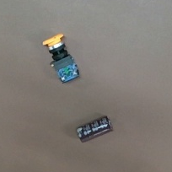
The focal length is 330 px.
**Is it more than 100cm from the camera to the yellow-capped button @ [62, 61]?**
No.

**Is it more than 30cm from the camera to the point at [157, 148]?**
Yes.

**Is it more than 100cm from the camera to the point at [66, 113]?**
No.

**Is it more than 44cm from the camera to the point at [136, 21]?**
Yes.

